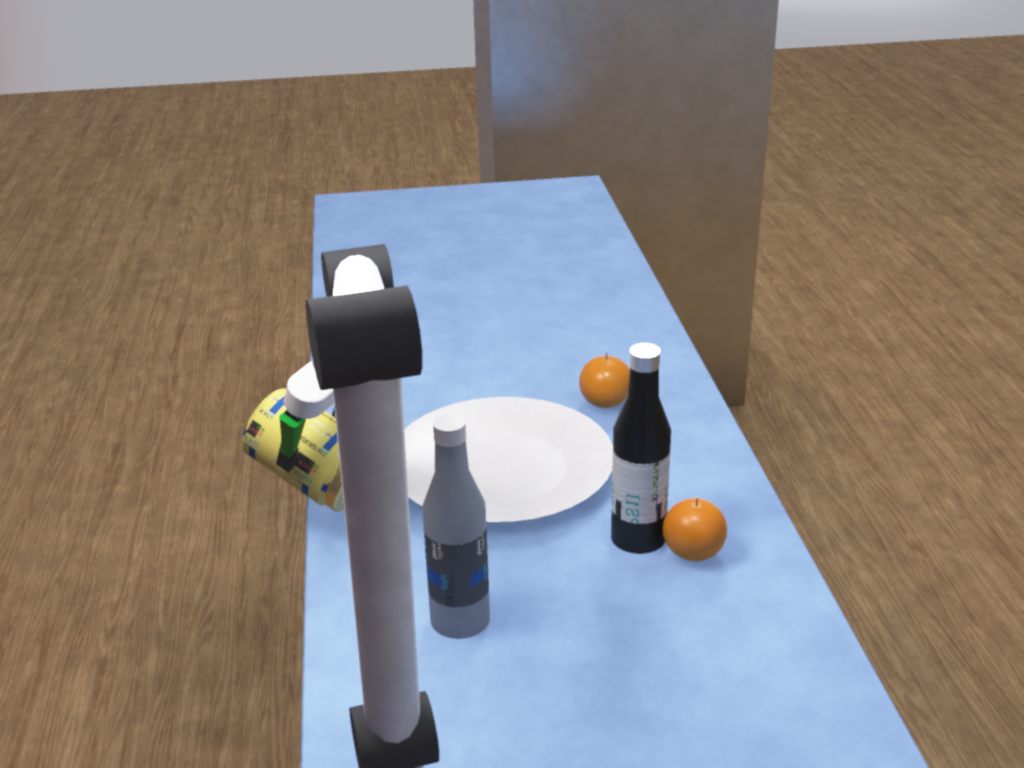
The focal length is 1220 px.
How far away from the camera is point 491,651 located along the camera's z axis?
3.864 feet

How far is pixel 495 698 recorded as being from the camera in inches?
44.22

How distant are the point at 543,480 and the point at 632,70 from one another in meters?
1.307

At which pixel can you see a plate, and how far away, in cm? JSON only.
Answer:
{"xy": [517, 455], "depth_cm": 146.7}

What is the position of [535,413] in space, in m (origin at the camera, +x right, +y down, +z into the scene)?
(0.029, 0.037, 1.530)

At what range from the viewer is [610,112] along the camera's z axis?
2.509 meters

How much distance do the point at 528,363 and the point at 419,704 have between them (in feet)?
2.649

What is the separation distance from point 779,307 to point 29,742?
2.191 m

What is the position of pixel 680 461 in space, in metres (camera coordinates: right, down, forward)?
(0.201, 0.093, 1.455)

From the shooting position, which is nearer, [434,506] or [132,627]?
[434,506]

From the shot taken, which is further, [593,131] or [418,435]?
[593,131]

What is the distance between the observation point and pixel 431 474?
1432mm

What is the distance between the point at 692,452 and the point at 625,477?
23.3 cm

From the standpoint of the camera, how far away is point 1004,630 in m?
2.213

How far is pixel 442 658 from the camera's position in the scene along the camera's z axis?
46.10 inches

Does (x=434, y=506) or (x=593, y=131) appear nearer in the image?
(x=434, y=506)

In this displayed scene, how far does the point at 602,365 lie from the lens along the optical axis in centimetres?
153.5

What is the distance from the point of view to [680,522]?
126.2 centimetres
